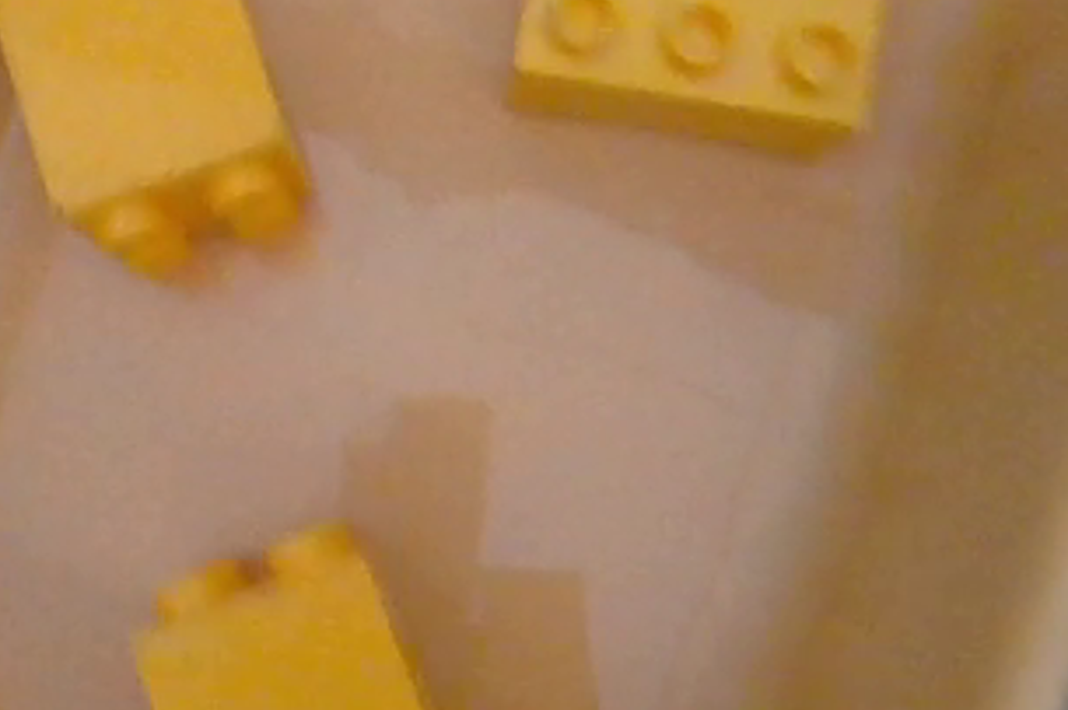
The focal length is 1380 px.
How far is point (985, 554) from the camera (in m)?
0.153
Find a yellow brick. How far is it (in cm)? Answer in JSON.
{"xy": [145, 96], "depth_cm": 17.7}
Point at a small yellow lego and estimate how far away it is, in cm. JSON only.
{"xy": [705, 5], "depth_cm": 18.5}
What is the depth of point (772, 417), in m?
0.204
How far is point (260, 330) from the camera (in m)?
0.208
